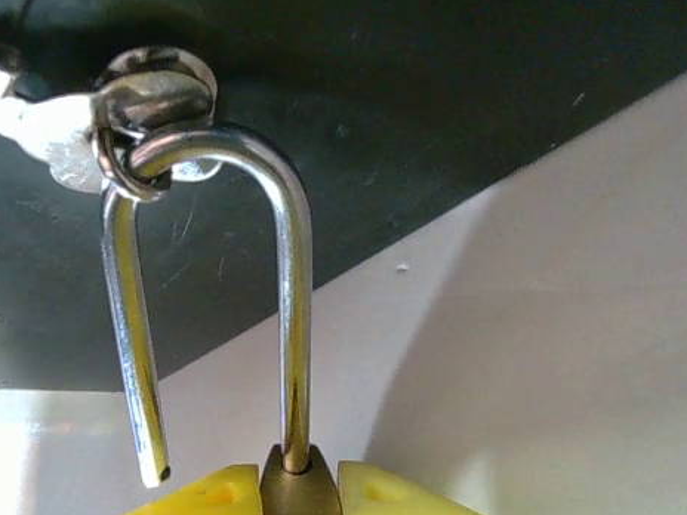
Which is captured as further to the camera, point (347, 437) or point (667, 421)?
point (347, 437)

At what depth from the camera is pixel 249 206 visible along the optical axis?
87mm

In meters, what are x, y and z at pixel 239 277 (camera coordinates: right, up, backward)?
(-0.020, -0.004, -0.108)

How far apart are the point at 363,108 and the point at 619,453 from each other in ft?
0.182

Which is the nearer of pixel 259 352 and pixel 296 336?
pixel 296 336

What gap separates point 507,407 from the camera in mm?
88

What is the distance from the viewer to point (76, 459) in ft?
0.637

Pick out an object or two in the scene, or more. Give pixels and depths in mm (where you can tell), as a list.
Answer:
- box (450,71): 73 mm
- ring (105,160)

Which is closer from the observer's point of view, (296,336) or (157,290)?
(296,336)

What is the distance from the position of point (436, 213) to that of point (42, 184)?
0.062 meters

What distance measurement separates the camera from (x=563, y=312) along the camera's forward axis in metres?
0.085

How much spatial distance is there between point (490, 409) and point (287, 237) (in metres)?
0.046

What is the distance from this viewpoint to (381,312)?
10.9 centimetres

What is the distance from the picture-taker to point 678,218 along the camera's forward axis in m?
0.077

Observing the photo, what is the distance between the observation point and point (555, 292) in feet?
0.283

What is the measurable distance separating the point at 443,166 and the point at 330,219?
0.067ft

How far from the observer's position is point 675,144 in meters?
0.079

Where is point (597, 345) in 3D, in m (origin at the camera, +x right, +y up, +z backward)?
(0.034, -0.012, -0.081)
